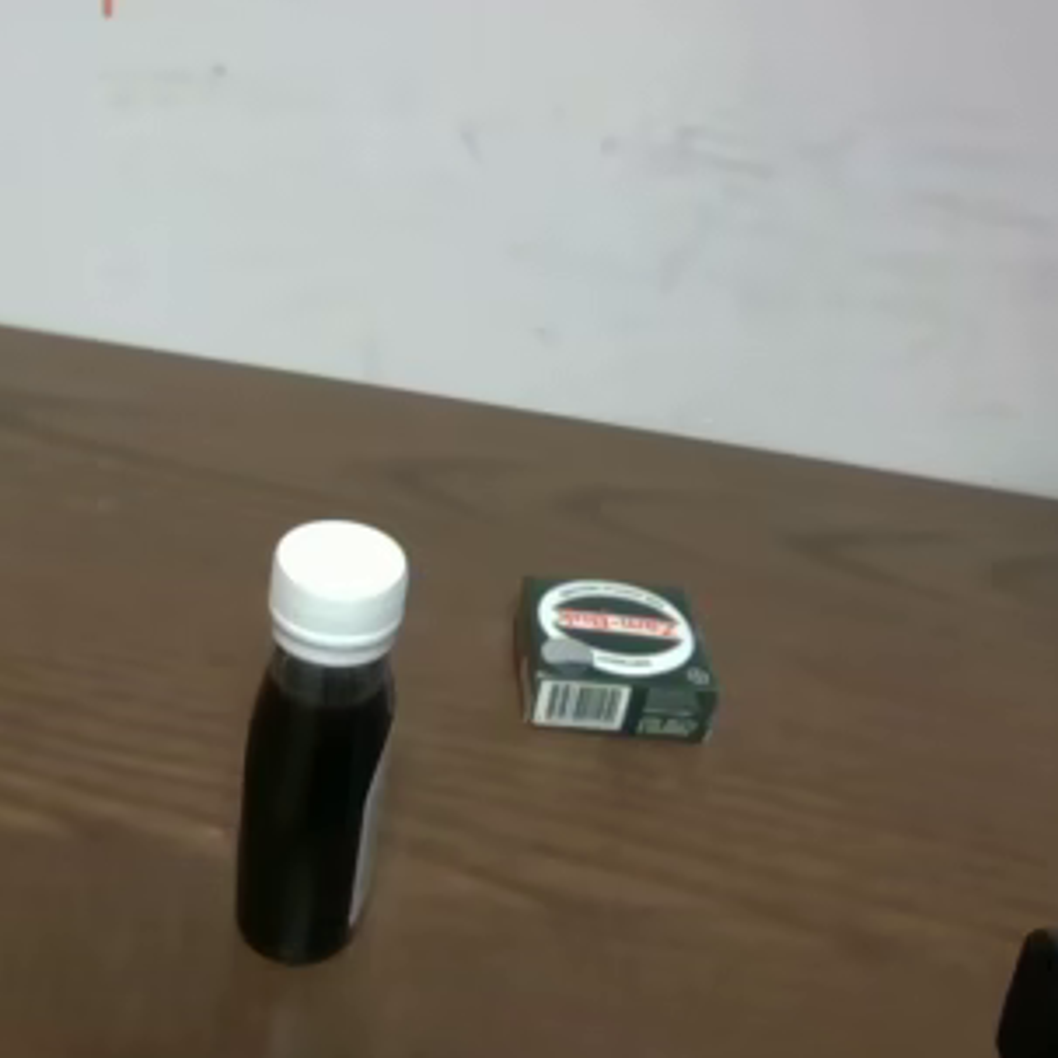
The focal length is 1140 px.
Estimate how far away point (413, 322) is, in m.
0.59
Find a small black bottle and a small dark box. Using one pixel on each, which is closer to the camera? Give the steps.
Small black bottle: pixel (319, 731), depth ≈ 25.8 cm
Small dark box: pixel (616, 668), depth ≈ 37.9 cm
Compare the depths: 25.8 < 37.9
Closer to the camera: small black bottle
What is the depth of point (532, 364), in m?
0.60
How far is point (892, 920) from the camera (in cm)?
33.7
